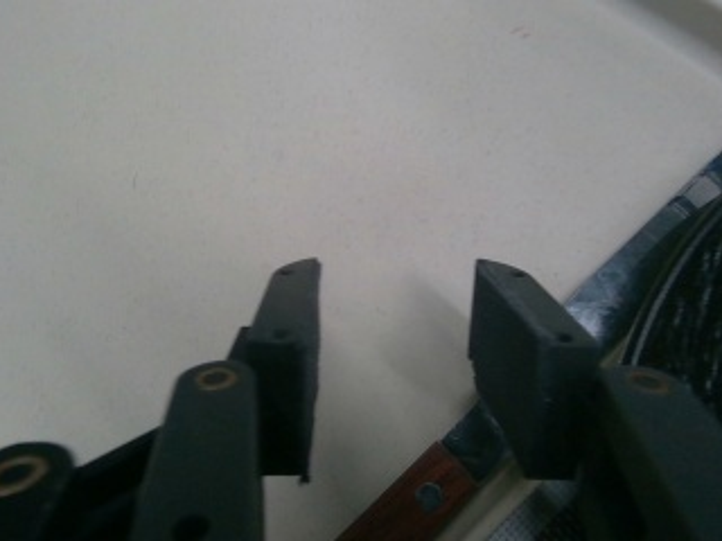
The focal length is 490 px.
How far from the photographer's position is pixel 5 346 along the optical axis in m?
0.15

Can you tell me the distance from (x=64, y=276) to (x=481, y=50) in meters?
0.15

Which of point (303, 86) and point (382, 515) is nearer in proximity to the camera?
point (382, 515)

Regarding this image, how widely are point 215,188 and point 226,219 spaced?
0.037 ft

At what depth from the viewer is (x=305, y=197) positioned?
14.6 centimetres

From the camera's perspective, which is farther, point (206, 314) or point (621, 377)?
point (206, 314)

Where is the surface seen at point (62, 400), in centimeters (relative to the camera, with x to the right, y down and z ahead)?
(-8.7, 3.8, 14.1)

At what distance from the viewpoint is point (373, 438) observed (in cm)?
12.8

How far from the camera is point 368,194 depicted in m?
0.14

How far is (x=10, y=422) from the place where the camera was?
0.462 ft

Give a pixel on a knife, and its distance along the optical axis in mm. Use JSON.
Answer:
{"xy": [427, 492], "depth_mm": 114}

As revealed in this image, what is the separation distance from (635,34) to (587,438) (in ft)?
0.41

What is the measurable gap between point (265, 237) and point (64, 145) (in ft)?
0.26

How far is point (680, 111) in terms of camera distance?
0.14 meters

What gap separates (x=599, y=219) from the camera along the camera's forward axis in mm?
133

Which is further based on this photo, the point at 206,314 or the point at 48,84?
the point at 48,84

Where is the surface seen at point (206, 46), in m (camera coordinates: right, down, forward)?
(-0.052, -0.076, 0.164)

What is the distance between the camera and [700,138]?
0.13 metres
